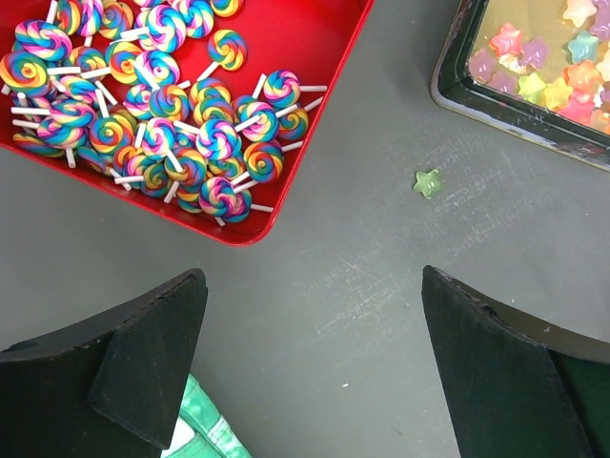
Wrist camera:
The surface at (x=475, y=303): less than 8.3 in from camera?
Yes

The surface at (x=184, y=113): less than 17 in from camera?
Yes

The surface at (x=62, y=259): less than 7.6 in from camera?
No

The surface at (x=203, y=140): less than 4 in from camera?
No

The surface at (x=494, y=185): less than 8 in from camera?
No

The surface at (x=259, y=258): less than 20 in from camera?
Yes

